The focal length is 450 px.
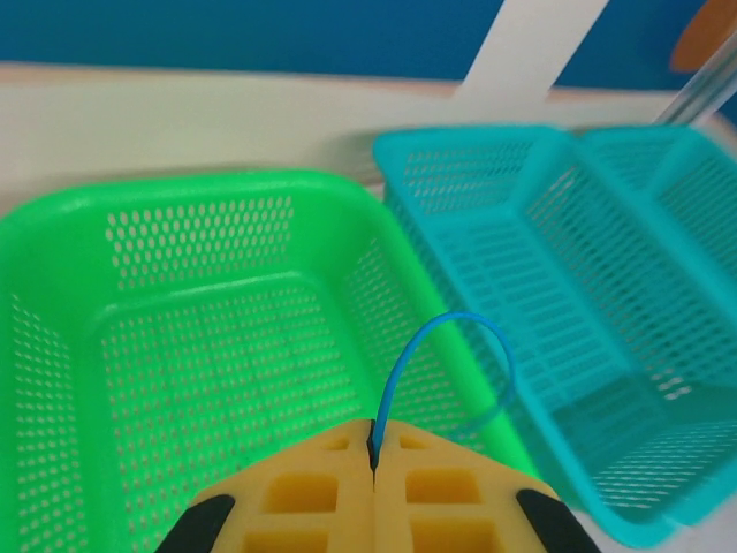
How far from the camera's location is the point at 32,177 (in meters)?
0.35

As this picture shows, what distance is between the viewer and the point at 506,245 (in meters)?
0.51

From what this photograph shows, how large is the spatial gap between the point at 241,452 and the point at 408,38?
1.151 feet

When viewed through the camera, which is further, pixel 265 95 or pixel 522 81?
pixel 522 81

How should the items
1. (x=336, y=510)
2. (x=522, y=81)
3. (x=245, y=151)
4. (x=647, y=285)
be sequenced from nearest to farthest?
(x=336, y=510)
(x=245, y=151)
(x=647, y=285)
(x=522, y=81)

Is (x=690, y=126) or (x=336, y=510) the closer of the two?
(x=336, y=510)

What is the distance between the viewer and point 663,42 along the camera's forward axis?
0.51 meters

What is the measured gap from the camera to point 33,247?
263mm

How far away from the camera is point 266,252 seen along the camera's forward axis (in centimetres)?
38.2

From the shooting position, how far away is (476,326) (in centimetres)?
30.6

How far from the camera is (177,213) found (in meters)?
0.32

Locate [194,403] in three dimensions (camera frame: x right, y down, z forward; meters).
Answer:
(-0.123, 0.090, 0.317)

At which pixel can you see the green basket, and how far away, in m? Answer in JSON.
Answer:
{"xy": [173, 190], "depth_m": 0.308}

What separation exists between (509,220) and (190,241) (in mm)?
364

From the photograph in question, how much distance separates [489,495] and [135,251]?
32.1 centimetres

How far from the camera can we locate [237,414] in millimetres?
321

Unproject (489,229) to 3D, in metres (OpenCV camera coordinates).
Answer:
(0.138, -0.053, 0.519)

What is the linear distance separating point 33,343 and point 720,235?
2.473 ft
